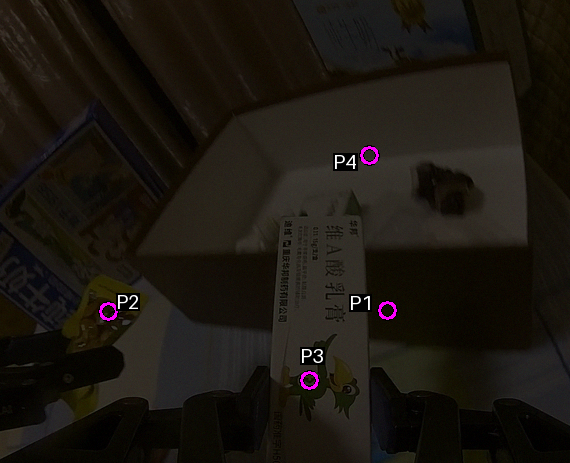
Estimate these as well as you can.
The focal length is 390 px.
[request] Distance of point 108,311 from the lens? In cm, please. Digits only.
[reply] 23.1
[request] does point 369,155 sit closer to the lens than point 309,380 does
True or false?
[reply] false
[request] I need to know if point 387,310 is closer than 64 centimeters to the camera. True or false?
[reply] true
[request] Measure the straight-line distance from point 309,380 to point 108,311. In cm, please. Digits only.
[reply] 15.8
